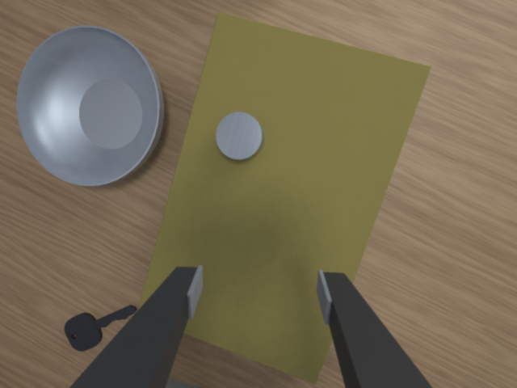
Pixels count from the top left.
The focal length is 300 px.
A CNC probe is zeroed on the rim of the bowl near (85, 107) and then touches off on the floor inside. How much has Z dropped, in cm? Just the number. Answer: 2.3
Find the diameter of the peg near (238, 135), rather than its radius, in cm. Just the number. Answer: 2.4
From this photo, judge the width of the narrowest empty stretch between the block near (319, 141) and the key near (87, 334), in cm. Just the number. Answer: 1.7
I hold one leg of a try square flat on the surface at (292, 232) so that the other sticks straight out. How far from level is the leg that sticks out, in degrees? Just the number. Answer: 90
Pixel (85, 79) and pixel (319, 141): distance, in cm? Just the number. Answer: 15.7
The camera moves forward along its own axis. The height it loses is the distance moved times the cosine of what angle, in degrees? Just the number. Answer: 10
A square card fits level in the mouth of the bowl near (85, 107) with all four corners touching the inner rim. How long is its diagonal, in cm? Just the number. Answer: 8.9
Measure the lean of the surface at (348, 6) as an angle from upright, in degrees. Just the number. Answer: 90
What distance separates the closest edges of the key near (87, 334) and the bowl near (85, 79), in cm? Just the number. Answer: 8.6
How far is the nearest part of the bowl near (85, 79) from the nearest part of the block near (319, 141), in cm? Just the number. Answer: 1.7
